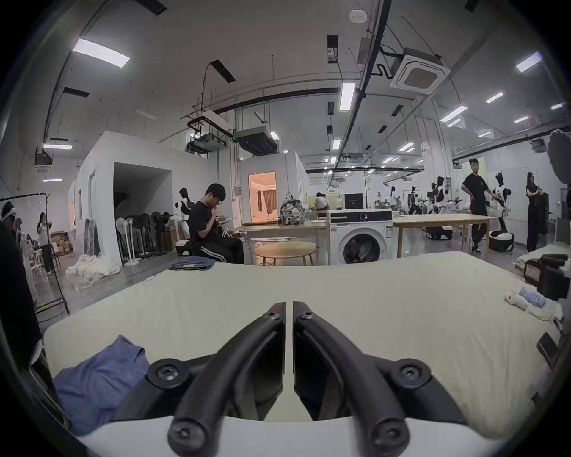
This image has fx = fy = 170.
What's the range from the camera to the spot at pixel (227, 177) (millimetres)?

~5947 mm

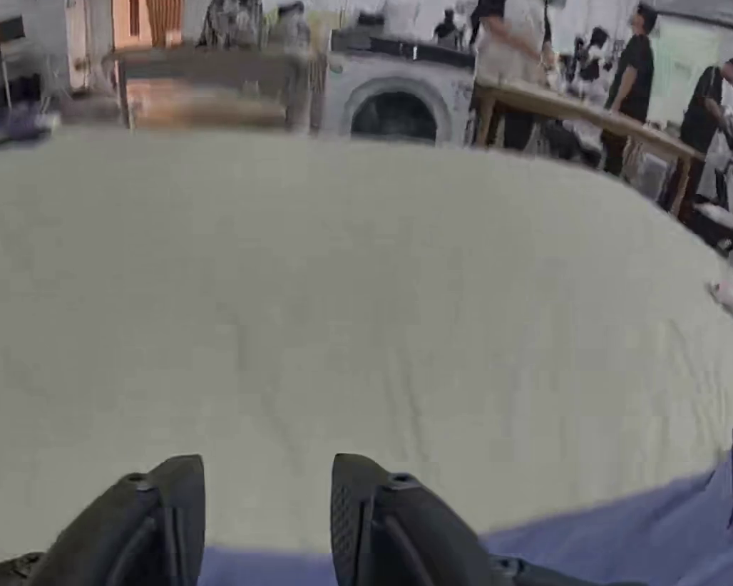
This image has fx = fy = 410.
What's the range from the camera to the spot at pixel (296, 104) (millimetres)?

~1598 mm

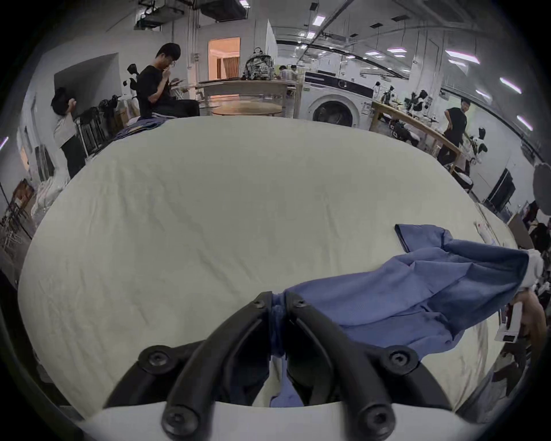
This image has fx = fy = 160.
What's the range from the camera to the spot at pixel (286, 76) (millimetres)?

~995 mm

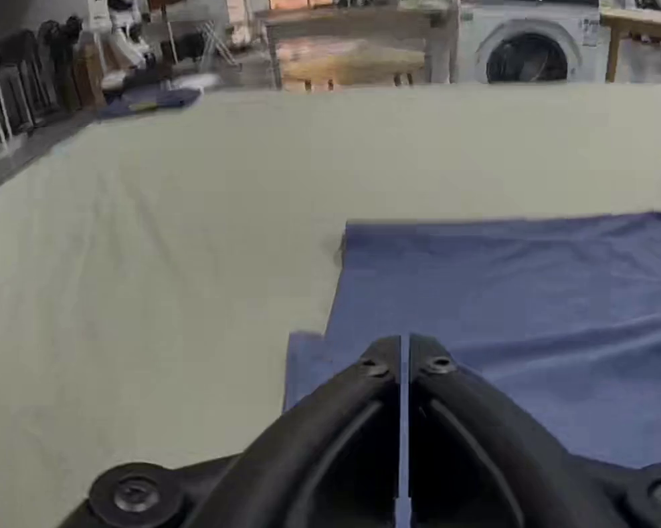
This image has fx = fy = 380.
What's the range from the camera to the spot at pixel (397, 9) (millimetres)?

~1250 mm

